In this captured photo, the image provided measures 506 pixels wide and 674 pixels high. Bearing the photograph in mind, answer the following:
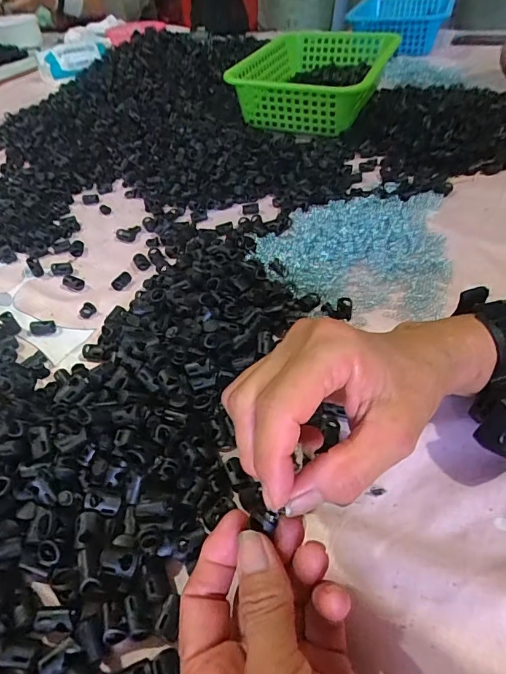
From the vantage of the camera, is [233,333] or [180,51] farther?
[180,51]

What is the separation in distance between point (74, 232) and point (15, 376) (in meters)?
0.231

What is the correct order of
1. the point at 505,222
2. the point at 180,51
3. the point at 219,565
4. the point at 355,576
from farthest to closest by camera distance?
the point at 180,51
the point at 505,222
the point at 355,576
the point at 219,565

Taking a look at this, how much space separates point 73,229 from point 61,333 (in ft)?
0.575

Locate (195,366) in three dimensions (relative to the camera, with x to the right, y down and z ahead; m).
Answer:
(-0.041, 0.021, 0.313)

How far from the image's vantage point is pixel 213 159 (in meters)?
0.547

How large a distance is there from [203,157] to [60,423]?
39.3 cm

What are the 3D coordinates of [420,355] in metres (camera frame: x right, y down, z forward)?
(0.087, 0.010, 0.227)

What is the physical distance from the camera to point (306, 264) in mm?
412

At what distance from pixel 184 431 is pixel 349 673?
0.159m

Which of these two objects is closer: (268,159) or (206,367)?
(206,367)

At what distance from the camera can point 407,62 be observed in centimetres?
84.8

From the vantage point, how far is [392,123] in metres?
0.600

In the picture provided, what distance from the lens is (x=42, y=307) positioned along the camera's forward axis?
0.412 metres

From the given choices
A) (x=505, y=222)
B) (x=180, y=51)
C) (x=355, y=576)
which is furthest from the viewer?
(x=180, y=51)

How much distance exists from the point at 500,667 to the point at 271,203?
0.458 meters

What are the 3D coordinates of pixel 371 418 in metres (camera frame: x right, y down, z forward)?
(0.055, 0.038, 0.203)

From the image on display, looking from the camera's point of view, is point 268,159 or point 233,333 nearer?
point 233,333

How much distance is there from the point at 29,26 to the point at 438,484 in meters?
1.600

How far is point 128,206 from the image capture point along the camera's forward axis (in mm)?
543

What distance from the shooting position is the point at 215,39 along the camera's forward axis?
102.1cm

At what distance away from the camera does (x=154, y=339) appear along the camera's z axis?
324 millimetres

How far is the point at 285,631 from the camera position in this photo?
0.164m
